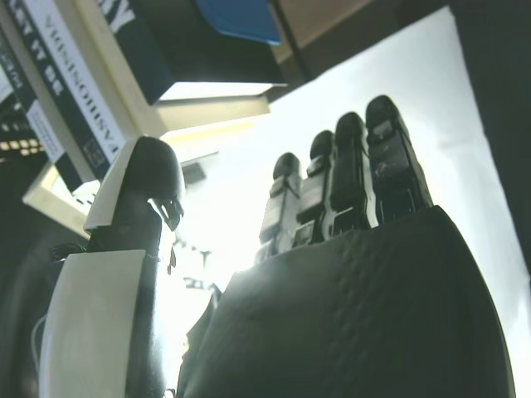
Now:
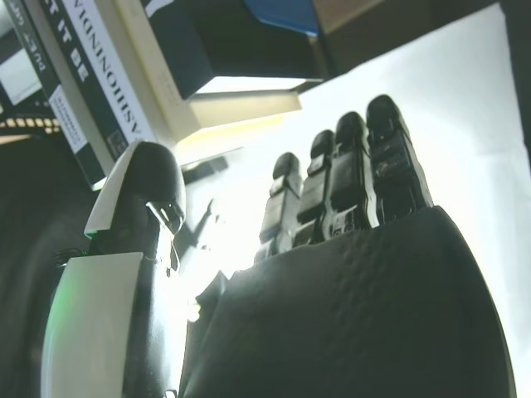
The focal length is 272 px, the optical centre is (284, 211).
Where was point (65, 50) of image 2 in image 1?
[40, 67]
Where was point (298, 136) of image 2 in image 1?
[275, 141]
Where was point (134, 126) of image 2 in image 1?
[107, 133]
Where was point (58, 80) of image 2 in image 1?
[34, 96]
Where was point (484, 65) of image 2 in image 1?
[441, 64]
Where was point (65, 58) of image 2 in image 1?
[40, 75]
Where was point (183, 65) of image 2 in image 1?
[147, 74]
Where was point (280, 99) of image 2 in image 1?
[249, 104]
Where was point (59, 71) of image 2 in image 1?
[35, 87]
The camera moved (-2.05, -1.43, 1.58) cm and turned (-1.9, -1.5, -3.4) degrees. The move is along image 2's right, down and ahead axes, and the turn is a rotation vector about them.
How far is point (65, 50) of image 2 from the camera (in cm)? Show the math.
Match in image 1: (40, 67)
Lens distortion: small
Without the rotation = (40, 67) rotated by (1.9, 1.5, 3.4) degrees = (57, 45)
Disparity in x = 57 − 65 = -8 px, too small to triangulate
Depth ≈ 22.1 cm
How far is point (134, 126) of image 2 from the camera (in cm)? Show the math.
Match in image 1: (107, 133)
Lens distortion: small
Without the rotation = (107, 133) rotated by (1.9, 1.5, 3.4) degrees = (120, 114)
Disparity in x = 120 − 134 = -14 px
Pixels from centre = 120 − 284 = -164 px
Depth = (focal length × move right − pixels from centre × move ahead) ÷ disparity = (272 × (-2.05) − (-164) × 1.58) ÷ (-14) = (-557.6 − (-259.12)) ÷ (-14) = -298.48 ÷ (-14) = 21.3 cm
